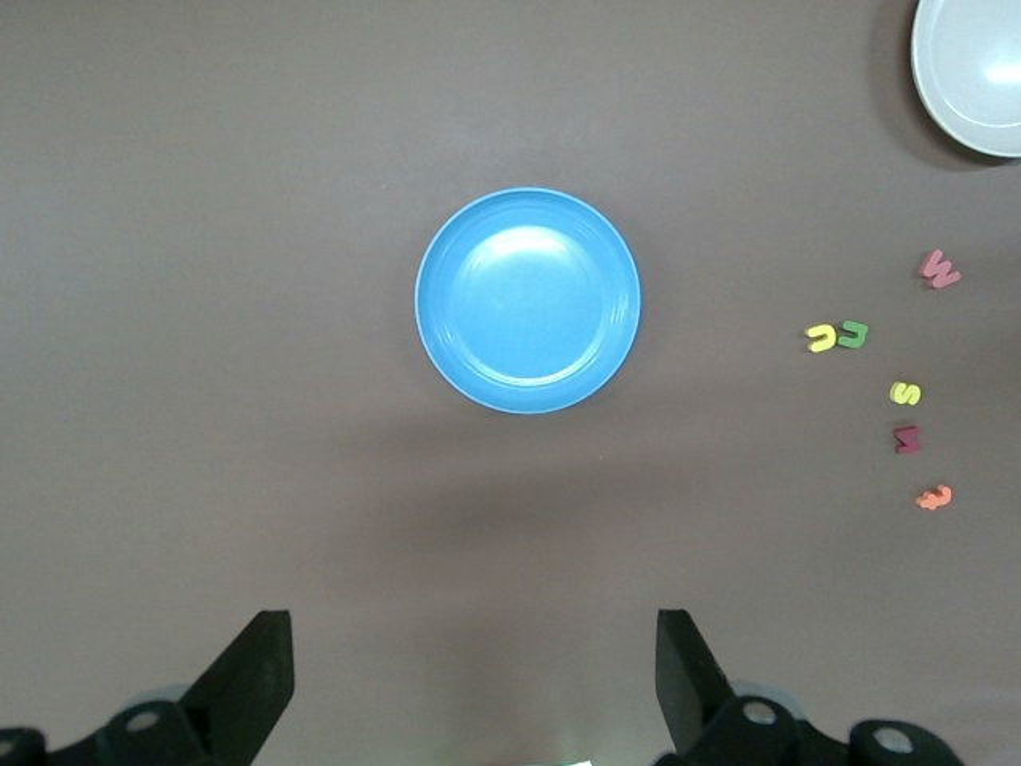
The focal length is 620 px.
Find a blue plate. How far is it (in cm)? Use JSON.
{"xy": [527, 300], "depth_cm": 56.0}
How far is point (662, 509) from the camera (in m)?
0.61
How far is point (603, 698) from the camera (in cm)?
64.7
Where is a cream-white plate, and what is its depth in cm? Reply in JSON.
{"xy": [973, 72], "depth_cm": 52.1}
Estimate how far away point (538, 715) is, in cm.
65.1
